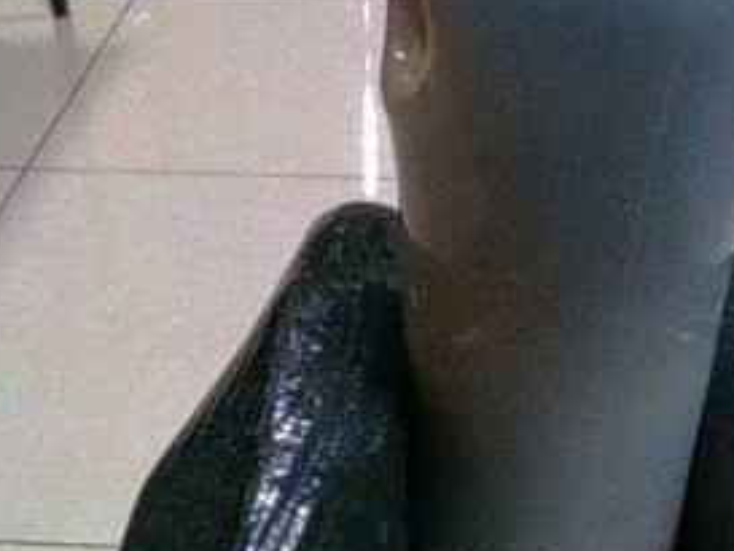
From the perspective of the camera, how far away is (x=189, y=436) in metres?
0.067

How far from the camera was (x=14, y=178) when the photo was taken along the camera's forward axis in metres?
1.210

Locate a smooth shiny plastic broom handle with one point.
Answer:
(617, 22)

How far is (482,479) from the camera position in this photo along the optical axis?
70 millimetres

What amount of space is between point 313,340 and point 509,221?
16mm

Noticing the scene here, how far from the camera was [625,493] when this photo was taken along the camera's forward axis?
0.069 meters

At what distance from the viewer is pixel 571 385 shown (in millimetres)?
63

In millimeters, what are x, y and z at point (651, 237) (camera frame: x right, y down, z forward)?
(15, -2, 57)

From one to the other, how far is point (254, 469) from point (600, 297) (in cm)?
2.1

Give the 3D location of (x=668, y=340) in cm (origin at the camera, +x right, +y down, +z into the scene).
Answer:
(1.7, 0.4, 6.2)

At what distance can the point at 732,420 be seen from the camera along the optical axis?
0.067m

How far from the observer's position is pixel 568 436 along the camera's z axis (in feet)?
0.214

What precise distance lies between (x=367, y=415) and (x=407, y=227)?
0.036 ft

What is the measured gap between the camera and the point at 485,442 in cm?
6.8
